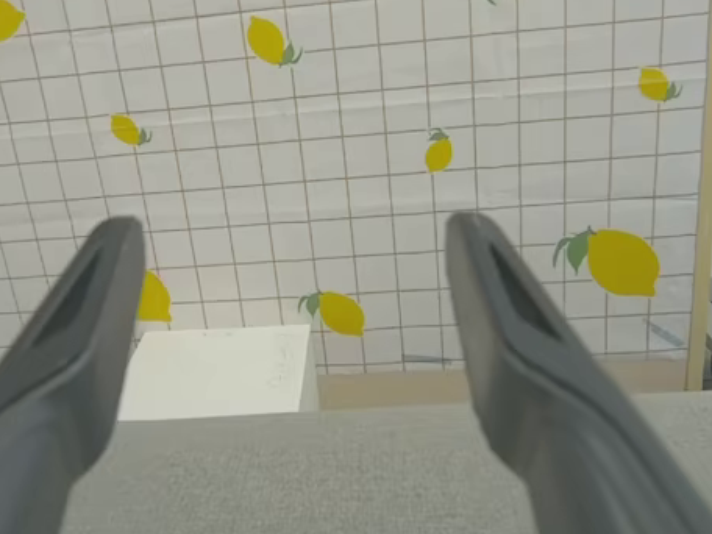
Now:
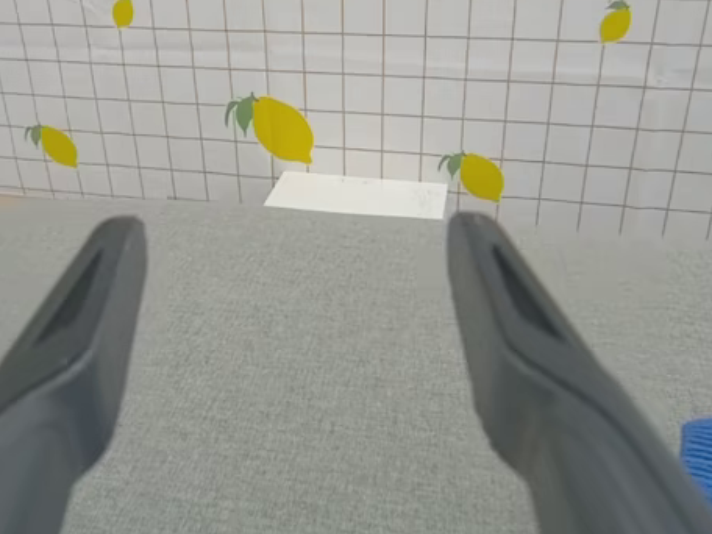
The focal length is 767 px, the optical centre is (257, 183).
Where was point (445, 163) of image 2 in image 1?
[304, 304]
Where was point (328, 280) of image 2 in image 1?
[122, 527]
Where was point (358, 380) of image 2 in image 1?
out of view
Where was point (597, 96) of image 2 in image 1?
[435, 222]
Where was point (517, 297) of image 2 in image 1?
on the gripper
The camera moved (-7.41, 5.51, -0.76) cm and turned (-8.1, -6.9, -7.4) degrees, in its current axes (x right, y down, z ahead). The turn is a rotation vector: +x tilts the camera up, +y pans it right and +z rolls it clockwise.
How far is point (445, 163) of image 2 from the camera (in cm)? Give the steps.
In image 1: (304, 304)
Lens distortion: small
Without the rotation = (304, 304) rotated by (8.1, 6.9, 7.4) degrees = (387, 207)
Disparity in x = 387 - 445 = -58 px
Pixels from centre = 387 - 257 = 130 px
Depth = (focal length * move right - pixels from centre * move ahead) / disparity = (767 * (-7.41) - 130 * (-0.76)) / (-58) = (-5683.47 - (-98.8)) / (-58) = -5584.67 / (-58) = 96.3 cm
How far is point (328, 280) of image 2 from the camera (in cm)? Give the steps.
In image 1: (122, 527)
Lens distortion: small
Without the rotation = (122, 527) rotated by (8.1, 6.9, 7.4) degrees = (186, 387)
Disparity in x = 186 - 328 = -142 px
Pixels from centre = 186 - 257 = -71 px
Depth = (focal length * move right - pixels from centre * move ahead) / disparity = (767 * (-7.41) - (-71) * (-0.76)) / (-142) = (-5683.47 - 53.96) / (-142) = -5737.43 / (-142) = 40.4 cm
